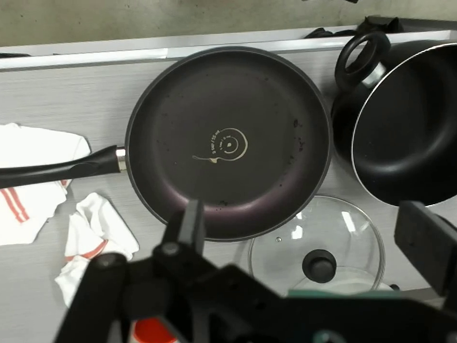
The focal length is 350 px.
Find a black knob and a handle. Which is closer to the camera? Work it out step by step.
Black knob: pixel (318, 261), depth ≈ 61.4 cm
Handle: pixel (105, 162), depth ≈ 51.3 cm
Depths: 51.3 < 61.4
Answer: handle
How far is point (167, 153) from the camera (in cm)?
56.4
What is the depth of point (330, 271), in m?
0.61
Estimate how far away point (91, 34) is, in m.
1.30
